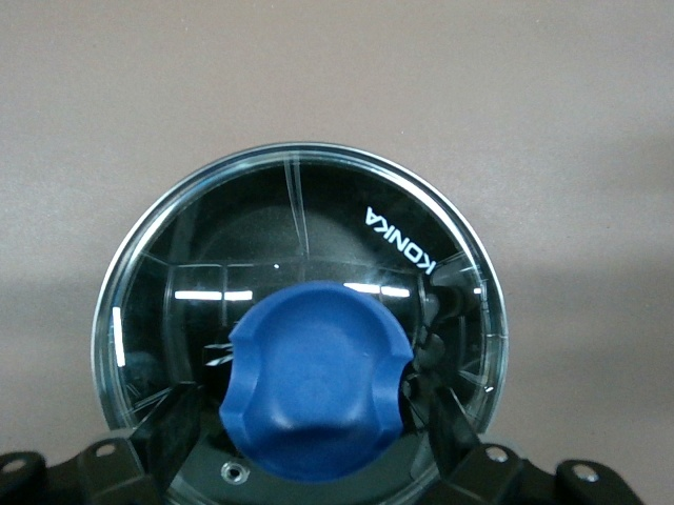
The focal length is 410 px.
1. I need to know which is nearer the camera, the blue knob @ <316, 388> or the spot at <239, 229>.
The blue knob @ <316, 388>.
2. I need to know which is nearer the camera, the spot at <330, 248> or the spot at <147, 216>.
The spot at <147, 216>.
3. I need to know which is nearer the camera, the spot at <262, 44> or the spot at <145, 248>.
The spot at <145, 248>.
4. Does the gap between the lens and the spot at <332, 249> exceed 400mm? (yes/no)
No.
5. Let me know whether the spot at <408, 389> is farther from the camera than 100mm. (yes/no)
Yes.
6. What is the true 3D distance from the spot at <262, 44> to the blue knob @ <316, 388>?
217mm.
